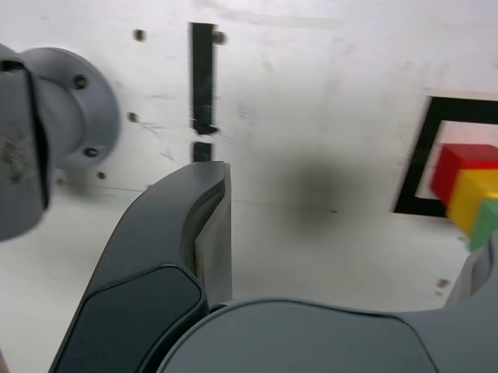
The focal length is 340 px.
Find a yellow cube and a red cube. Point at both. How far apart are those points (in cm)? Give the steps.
Yellow cube: at (475, 185), depth ≈ 23.5 cm
Red cube: at (456, 157), depth ≈ 25.8 cm
Offset across the image ≈ 2.3 cm
Depth offset = 25.8 - 23.5 = 2.3 cm
Total distance = √(offset across the image² + depth offset²) = √(2.3² + 2.3²) = 3.3 cm
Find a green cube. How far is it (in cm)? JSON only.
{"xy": [485, 215], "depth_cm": 22.3}
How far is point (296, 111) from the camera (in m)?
0.280
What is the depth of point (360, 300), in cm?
36.6
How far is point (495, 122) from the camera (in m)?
0.265
